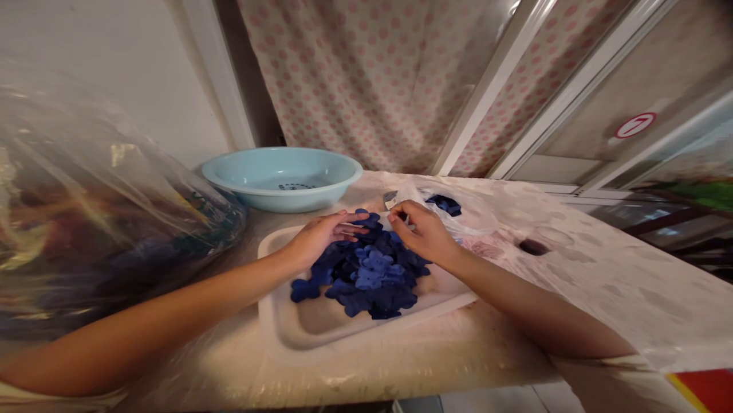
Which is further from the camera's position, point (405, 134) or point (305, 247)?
point (405, 134)

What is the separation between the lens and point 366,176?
0.68 metres

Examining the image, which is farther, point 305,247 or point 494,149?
point 494,149

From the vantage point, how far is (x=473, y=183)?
2.356 feet

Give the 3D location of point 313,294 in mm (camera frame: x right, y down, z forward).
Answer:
(-67, 168, 261)

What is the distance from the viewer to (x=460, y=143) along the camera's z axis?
66.3 centimetres

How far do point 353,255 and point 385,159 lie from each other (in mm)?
713

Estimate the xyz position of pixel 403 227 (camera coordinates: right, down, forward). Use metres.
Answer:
(0.057, 0.036, 0.232)

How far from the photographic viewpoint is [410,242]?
0.23 meters

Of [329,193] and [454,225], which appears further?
[329,193]

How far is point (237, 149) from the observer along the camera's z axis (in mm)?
640

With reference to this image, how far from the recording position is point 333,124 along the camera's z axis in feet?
2.29

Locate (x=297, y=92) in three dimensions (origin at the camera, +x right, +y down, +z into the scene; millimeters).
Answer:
(-209, -518, 612)

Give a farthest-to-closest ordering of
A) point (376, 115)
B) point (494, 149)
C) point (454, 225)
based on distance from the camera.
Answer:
point (494, 149), point (376, 115), point (454, 225)

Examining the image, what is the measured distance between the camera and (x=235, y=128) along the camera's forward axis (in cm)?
60.4

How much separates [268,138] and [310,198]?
23.68 inches

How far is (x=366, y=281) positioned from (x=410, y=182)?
23.5cm

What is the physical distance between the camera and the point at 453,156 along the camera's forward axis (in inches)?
27.82

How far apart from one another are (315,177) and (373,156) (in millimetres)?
336

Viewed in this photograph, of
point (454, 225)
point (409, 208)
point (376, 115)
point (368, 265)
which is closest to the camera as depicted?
point (409, 208)

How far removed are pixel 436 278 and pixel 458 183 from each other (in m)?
0.56

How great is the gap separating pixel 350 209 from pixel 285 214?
159mm

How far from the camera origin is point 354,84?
0.60 metres
